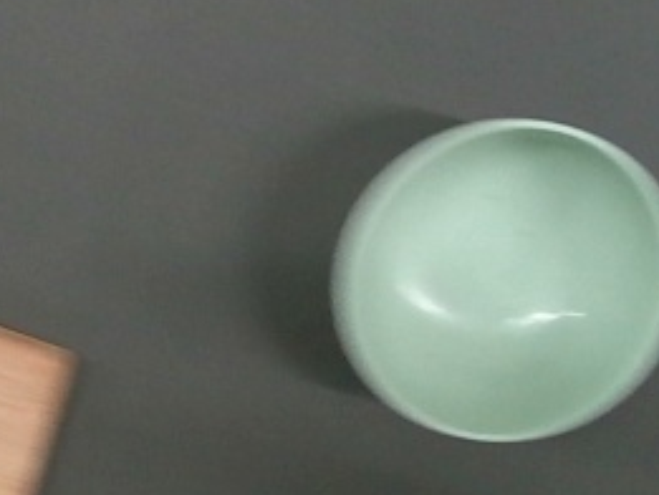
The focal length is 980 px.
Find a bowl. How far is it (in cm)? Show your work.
Location: (508, 263)
Endpoints: (508, 119), (508, 440)
Apparent span = 440 − 119 = 321 px
Physical span ≈ 13.4 cm
Depth = focal length × physical span / apparent span = 980 × 13.4 / 321 = 40.9 cm
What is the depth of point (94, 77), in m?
0.434
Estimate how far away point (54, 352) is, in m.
0.457
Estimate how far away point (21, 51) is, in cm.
43.2
